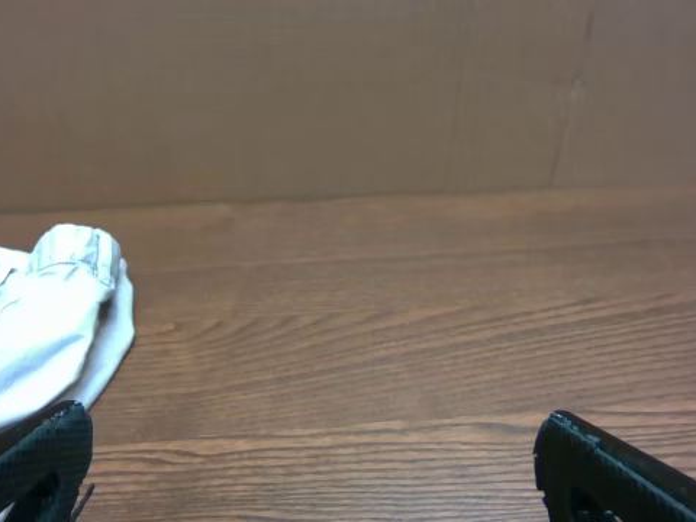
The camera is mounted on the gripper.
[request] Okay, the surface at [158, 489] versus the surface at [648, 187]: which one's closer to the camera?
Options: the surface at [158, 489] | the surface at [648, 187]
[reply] the surface at [158, 489]
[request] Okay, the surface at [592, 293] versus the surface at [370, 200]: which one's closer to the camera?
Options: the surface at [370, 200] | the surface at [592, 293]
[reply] the surface at [592, 293]
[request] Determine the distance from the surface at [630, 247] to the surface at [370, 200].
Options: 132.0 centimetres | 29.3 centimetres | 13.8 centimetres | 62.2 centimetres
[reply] 29.3 centimetres
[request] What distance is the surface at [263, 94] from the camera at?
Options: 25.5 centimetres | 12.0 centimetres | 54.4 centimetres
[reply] 54.4 centimetres
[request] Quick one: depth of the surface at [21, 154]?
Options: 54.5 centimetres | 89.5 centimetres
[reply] 54.5 centimetres
